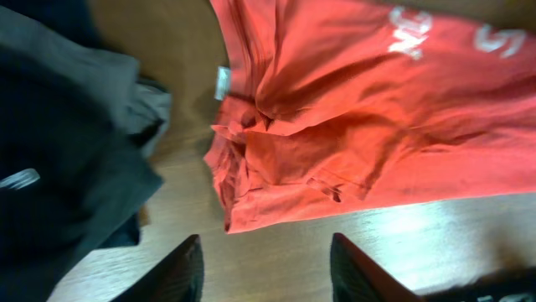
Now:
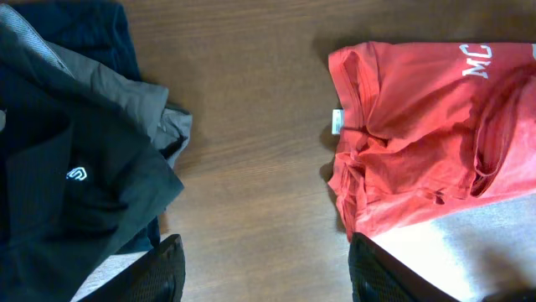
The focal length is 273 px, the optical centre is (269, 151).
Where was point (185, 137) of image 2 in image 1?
[163, 120]
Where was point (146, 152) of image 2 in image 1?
[111, 144]
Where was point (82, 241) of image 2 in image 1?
[36, 261]
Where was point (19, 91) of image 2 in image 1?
out of view
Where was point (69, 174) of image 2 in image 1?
[6, 182]
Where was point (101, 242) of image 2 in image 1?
[64, 256]
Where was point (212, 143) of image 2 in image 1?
[197, 124]
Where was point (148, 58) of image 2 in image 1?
[108, 14]
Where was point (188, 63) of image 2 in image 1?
[162, 22]
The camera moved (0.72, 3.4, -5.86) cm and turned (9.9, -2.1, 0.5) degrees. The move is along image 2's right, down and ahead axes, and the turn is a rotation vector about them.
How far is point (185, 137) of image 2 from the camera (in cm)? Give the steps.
Same point in image 1: (163, 120)
Lens distortion: small
Corrected for the turn = (163, 120) rotated by (-9.9, 2.1, -0.5) degrees = (175, 168)
Parallax in y = 168 - 137 = 31 px
Pixels from centre = 168 - 151 = 17 px
Depth = (focal length * move down - pixels from centre * move ahead) / parallax = (273 * 3.4 - 17 * (-5.86)) / 31 = (928.2 - (-99.62)) / 31 = 1027.82 / 31 = 33.2 cm
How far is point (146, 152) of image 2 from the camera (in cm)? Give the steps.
Same point in image 1: (111, 144)
Lens distortion: small
Corrected for the turn = (111, 144) rotated by (-9.9, 2.1, -0.5) degrees = (123, 192)
Parallax in y = 192 - 152 = 40 px
Pixels from centre = 192 - 151 = 41 px
Depth = (focal length * move down - pixels from centre * move ahead) / parallax = (273 * 3.4 - 41 * (-5.86)) / 40 = (928.2 - (-240.26)) / 40 = 1168.46 / 40 = 29.2 cm
